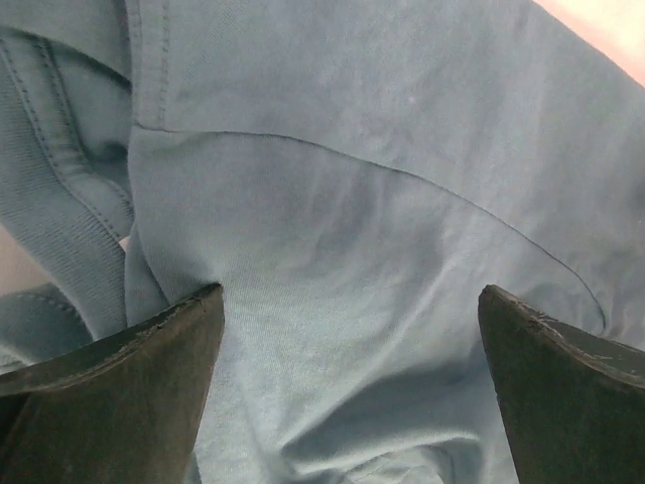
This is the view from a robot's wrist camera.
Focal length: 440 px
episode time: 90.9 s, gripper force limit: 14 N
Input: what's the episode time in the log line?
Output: The episode time is 90.9 s.
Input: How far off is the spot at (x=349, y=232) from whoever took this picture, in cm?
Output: ~15.9 centimeters
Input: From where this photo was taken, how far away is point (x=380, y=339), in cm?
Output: ~17.7 centimeters
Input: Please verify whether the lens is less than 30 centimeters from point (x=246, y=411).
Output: Yes
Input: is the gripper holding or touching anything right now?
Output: The jaws are open over or against the fabric, and nothing is clearly gripped between them.
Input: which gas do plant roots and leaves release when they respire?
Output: Carbon dioxide
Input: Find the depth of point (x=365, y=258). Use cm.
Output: ~16.3 centimeters
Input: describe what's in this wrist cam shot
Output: A crumpled grey-blue piece of clothing with stitched seams lies on a pale surface, with two dark gripper fingers reaching in from the lower left and lower right.
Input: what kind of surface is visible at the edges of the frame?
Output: A pale, pinkish-beige surface
